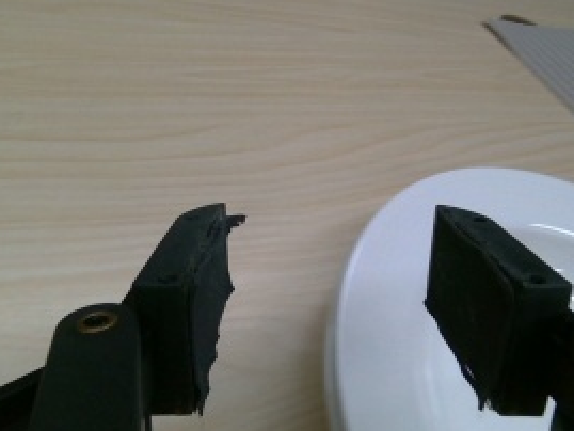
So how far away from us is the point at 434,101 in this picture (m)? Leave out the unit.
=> 0.330
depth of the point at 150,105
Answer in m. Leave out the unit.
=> 0.257
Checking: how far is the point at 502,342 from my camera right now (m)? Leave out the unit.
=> 0.074
